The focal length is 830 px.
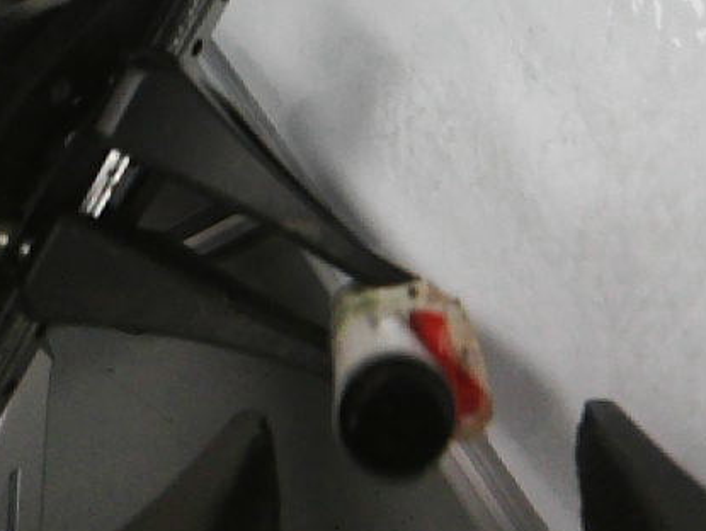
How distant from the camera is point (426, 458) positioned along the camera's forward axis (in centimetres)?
12.8

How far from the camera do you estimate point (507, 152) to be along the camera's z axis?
24.3 cm

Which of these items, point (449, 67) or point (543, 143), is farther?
point (449, 67)

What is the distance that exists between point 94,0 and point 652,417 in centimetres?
16.4

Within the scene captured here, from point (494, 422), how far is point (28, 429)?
0.972 feet

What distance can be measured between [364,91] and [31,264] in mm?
151

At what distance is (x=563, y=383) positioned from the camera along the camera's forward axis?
23.2 centimetres

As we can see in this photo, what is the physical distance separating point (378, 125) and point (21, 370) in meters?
0.145

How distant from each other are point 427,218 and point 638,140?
0.079 m

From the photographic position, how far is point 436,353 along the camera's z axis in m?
0.138

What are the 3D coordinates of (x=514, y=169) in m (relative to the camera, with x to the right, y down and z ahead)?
(0.048, -0.028, 0.241)

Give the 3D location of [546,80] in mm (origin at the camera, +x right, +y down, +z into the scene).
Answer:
(55, -52, 230)

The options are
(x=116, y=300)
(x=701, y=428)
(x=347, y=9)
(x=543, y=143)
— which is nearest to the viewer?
(x=116, y=300)

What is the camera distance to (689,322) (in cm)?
20.2

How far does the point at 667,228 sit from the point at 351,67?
139mm

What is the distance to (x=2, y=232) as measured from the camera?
172 mm

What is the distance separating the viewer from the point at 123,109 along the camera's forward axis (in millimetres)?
172

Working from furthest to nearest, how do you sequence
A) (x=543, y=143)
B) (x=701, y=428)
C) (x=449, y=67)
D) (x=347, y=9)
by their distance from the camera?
(x=347, y=9), (x=449, y=67), (x=543, y=143), (x=701, y=428)

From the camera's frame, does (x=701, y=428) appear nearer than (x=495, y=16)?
Yes

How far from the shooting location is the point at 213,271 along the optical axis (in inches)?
7.21

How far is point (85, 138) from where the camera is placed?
0.175 m

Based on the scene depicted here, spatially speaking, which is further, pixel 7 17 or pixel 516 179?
pixel 516 179

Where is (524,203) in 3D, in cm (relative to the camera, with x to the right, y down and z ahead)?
(5.0, -1.8, 23.9)
